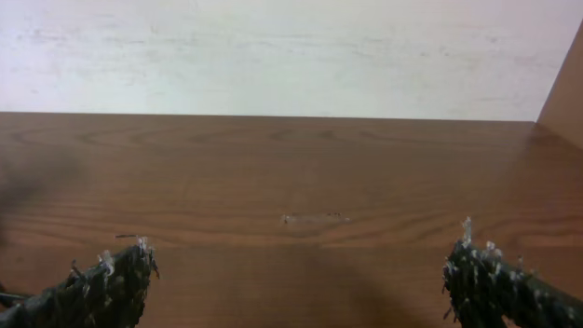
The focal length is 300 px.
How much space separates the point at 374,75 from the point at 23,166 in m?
0.596

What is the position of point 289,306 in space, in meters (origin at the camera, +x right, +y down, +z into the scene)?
(-0.002, 0.125, 0.265)

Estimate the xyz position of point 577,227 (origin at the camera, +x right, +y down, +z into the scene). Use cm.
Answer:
(34.7, 7.7, 36.6)

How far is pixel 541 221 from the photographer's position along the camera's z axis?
14.69 inches

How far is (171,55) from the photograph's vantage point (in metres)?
0.550

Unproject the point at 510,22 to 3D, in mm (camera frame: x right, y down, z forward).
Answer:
(396, -254, 541)

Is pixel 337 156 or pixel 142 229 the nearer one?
pixel 142 229

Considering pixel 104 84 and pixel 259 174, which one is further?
pixel 104 84

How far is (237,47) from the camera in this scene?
1.795 feet

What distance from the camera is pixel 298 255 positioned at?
1.029 ft

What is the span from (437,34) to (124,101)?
60.8 cm

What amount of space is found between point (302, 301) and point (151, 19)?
0.516 meters

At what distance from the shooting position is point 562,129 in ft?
1.916

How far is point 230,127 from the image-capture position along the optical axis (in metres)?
0.569

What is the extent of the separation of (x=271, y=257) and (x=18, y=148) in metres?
0.461

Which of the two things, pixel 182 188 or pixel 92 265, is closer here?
pixel 92 265

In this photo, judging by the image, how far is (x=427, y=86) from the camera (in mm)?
596

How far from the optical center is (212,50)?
54.9cm

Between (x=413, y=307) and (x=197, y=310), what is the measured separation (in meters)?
0.189

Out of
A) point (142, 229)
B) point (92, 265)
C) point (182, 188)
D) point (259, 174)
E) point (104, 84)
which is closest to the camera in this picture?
point (92, 265)

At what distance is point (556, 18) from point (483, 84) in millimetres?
150

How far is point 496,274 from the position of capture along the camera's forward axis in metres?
0.073

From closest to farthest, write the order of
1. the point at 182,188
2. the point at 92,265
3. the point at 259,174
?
the point at 92,265, the point at 182,188, the point at 259,174
